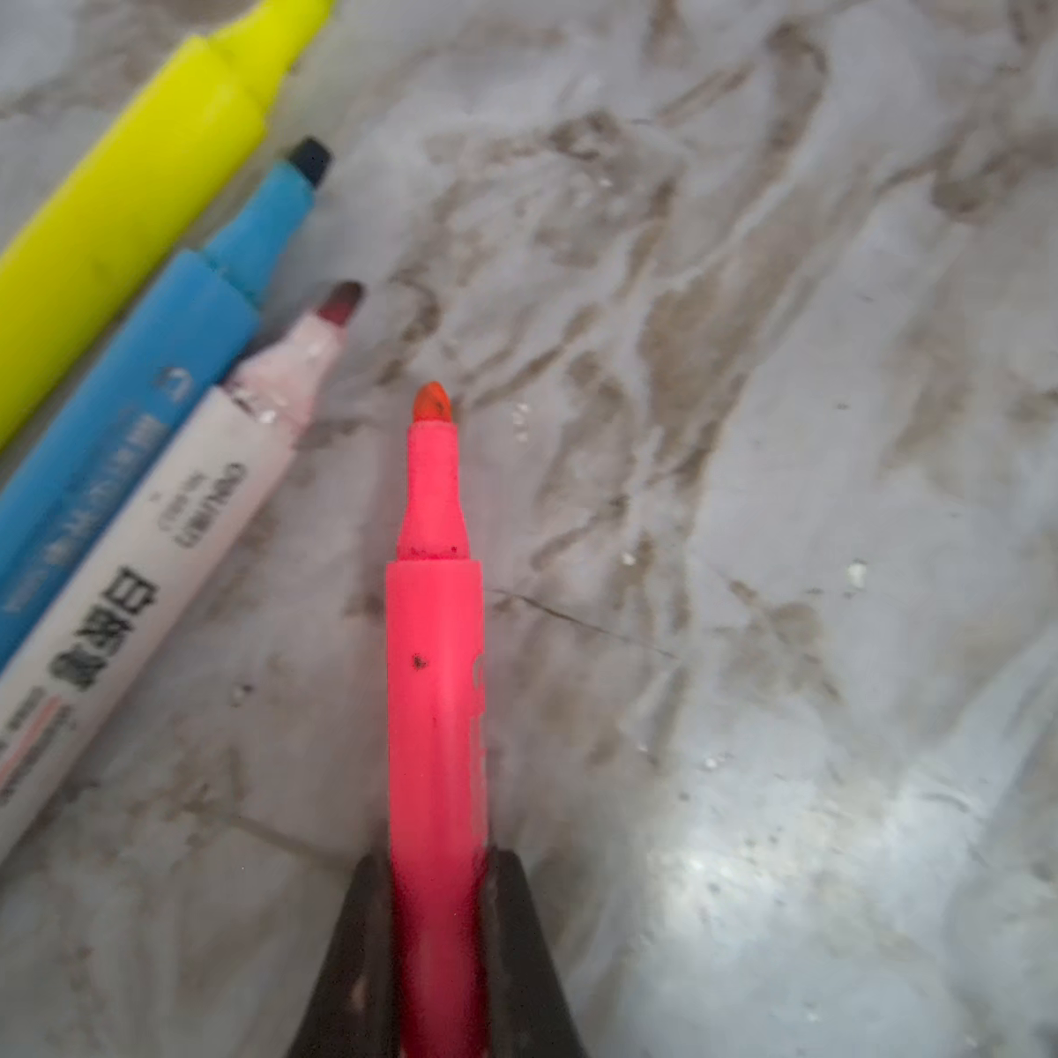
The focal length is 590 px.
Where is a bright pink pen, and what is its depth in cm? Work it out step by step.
Position in the image: (435, 607)
Edge pixels: (389, 721), (482, 719)
Size in the image = sqrt((482 - 389)^2 + (721 - 719)^2) = 93 px
True size: about 1.3 cm
Depth = focal length * true size / size in the image = 590 * 1.3 / 93 = 8.2 cm
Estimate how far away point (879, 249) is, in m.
0.10
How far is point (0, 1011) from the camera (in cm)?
9.8
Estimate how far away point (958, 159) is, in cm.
9.6
